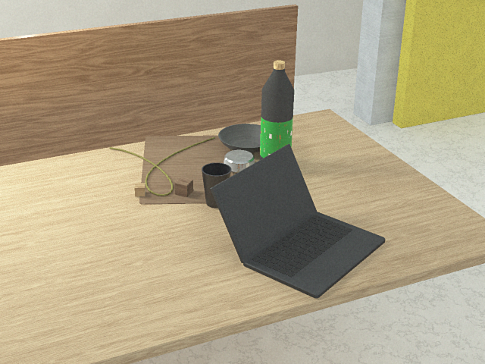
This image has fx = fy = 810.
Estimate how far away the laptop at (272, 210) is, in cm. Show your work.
Actual span ≈ 34.2 cm
Edges: (236, 174), (341, 278)
Apparent span = sqrt((341 - 236)^2 + (278 - 174)^2) = 148 px
Distance = focal length * actual span / apparent span = 810 * 34.2 / 148 = 187.2 cm
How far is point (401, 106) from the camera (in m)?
4.401
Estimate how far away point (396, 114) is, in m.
4.454
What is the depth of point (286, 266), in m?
1.836
